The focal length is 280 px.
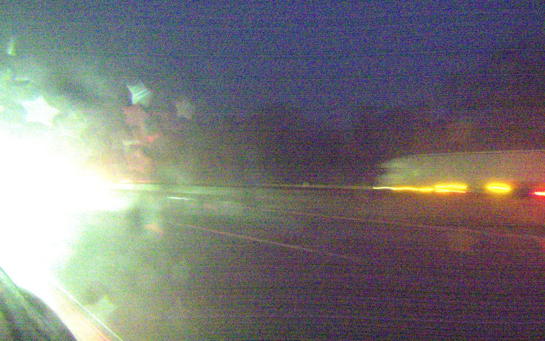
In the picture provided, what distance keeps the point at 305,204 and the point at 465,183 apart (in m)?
20.6

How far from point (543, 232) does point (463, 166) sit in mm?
21122

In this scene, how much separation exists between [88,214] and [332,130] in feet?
208

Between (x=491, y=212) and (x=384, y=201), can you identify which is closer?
(x=491, y=212)

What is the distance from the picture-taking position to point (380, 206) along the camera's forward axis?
936cm

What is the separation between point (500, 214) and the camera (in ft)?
24.2

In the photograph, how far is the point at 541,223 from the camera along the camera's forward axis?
6.79 meters

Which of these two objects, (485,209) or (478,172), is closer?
(485,209)

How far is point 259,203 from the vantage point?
12614 millimetres

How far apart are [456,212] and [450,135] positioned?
2095 centimetres

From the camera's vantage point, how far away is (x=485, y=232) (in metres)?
6.87

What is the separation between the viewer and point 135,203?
14603 millimetres

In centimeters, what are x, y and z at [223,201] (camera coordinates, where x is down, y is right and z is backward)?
(155, -225, -1418)

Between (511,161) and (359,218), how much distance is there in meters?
21.5

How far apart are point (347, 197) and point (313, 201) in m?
1.40

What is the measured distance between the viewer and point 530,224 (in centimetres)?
690

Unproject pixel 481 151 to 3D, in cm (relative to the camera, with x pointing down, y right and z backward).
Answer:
(-145, 1809, -2398)

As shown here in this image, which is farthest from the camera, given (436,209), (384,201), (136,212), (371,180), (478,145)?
(371,180)

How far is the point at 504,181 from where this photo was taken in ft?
75.1

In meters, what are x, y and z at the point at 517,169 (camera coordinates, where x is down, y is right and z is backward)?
(0.03, 19.82, -22.52)

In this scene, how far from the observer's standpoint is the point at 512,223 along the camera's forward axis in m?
7.09

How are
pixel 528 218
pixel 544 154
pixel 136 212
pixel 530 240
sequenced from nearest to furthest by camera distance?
pixel 530 240
pixel 528 218
pixel 136 212
pixel 544 154

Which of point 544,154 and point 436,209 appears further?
point 544,154
